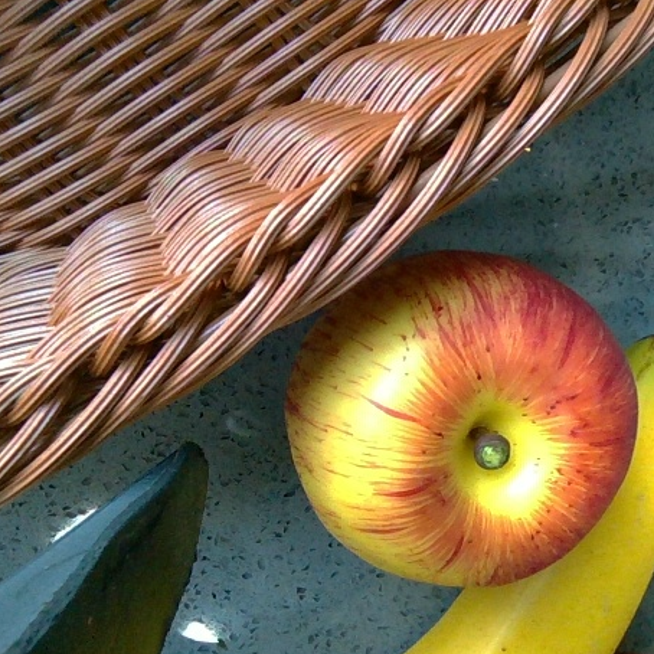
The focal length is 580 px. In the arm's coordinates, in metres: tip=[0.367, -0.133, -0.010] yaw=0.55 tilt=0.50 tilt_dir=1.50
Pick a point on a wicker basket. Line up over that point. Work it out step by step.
Wicker basket: at (163, 170)
Going straight down, the gripper lands at: (428, 461)
Error right in the picture ≈ -0.046 m
Error up in the picture ≈ 0.057 m
Picture right, in the arm's axes = (cos(yaw), sin(yaw)) = (cos(0.55), sin(0.55)) = (0.853, 0.523)
Picture up, in the arm's axes = (-sin(yaw), cos(yaw)) = (-0.523, 0.853)
Move = error right × picture right + error up × picture up = -0.046 × (0.853, 0.523) + 0.057 × (-0.523, 0.853) = (-0.069, 0.025) m
Target = tip + move = (0.367, -0.133) + (-0.069, 0.025) = (0.298, -0.108) m
Length of the move = √((-0.069)² + 0.025²) = 0.073 m
Already lined up (within 0.02 m)? 0.073 ≥ 0.02, so no
